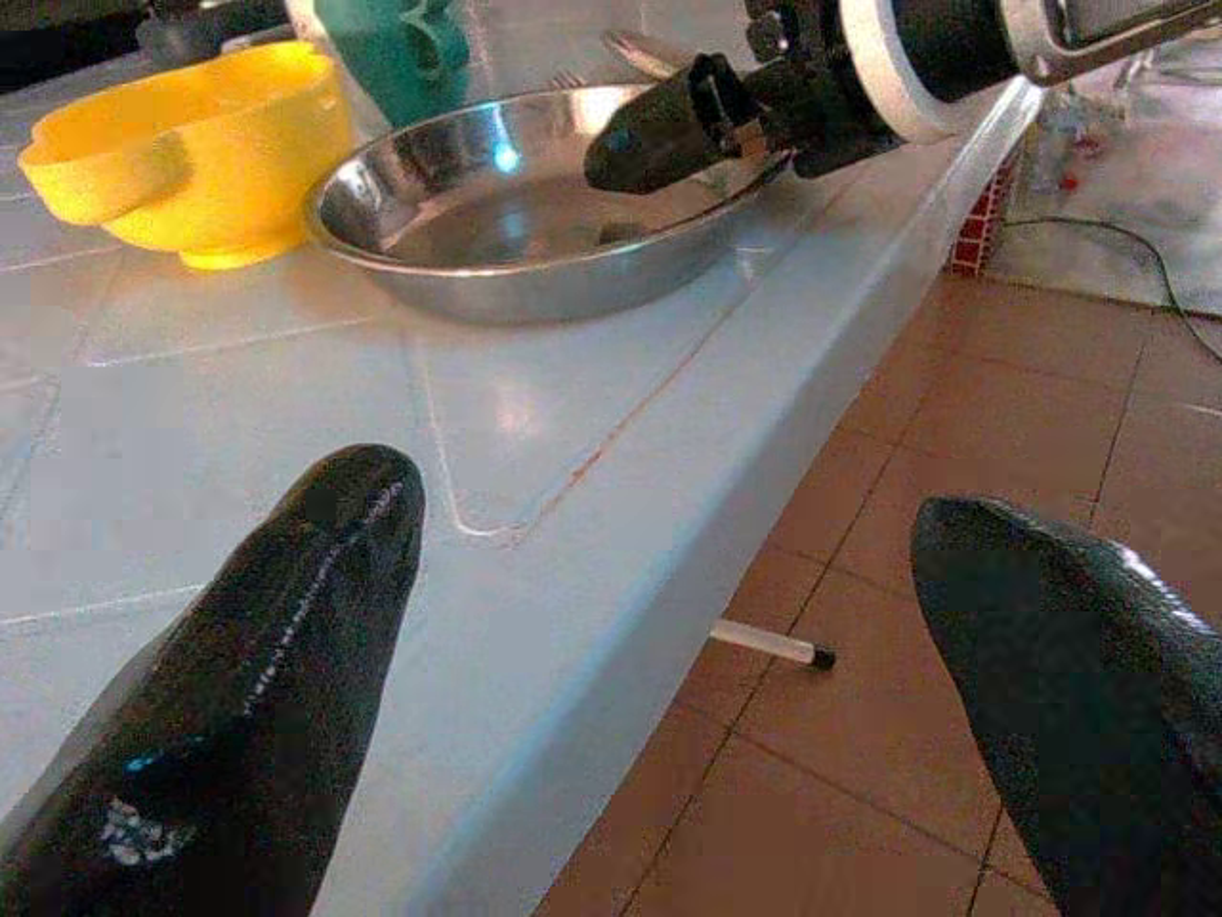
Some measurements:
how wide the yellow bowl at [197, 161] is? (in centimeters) 10.5cm
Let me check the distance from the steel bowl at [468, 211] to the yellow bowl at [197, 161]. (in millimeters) 95mm
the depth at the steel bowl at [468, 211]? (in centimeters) 30.6cm
